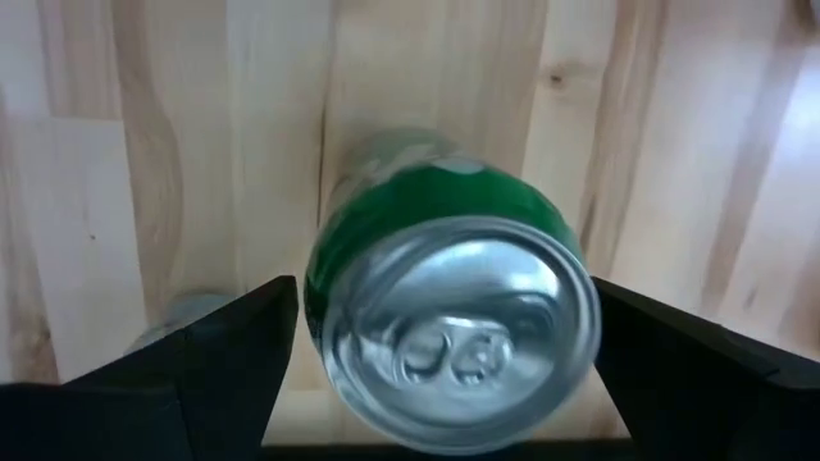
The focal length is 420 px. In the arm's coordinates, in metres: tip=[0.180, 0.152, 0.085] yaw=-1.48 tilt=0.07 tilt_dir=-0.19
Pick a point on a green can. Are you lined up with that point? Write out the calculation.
Green can: pixel (447, 309)
Where the gripper would land: (449, 299)
Error right in the image ≈ -0.004 m
Error up in the image ≈ 0.013 m (measured parallel to the ground, though from here the point appears below the landing spot)
Image right, in the arm's axes = (cos(yaw), sin(yaw)) = (cos(-1.48), sin(-1.48)) = (0.091, -0.996)
Image up, in the arm's axes = (-sin(yaw), cos(yaw)) = (0.996, 0.091)
Move = error right × image right + error up × image up = -0.004 × (0.091, -0.996) + 0.013 × (0.996, 0.091) = (0.013, 0.005) m
Goal = tip + move = (0.180, 0.152) + (0.013, 0.005) = (0.193, 0.157) m
Length of the move = √(0.013² + 0.005²) = 0.014 m
Lined up (within 0.02 m)? 0.014 < 0.02, so yes
